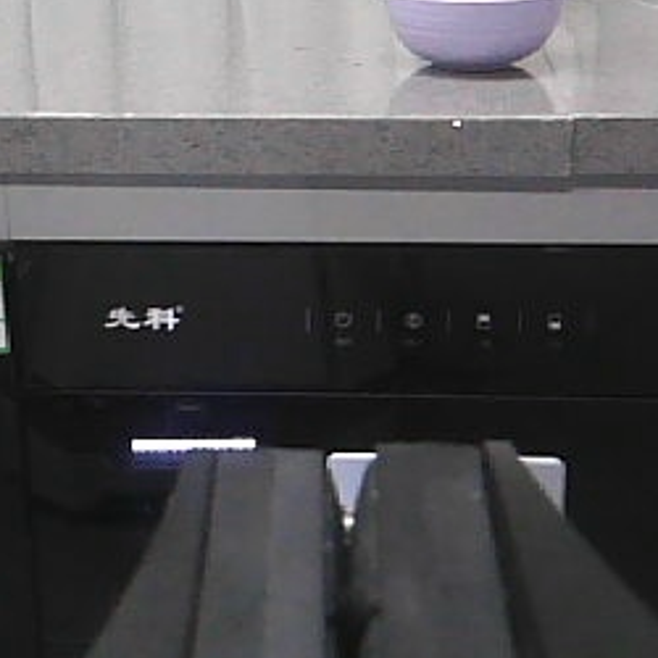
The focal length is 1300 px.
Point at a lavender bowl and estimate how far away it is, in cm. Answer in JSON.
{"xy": [456, 19], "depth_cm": 89.2}
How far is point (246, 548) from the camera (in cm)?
9.6
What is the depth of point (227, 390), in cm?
90.1
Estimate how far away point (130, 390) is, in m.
0.903
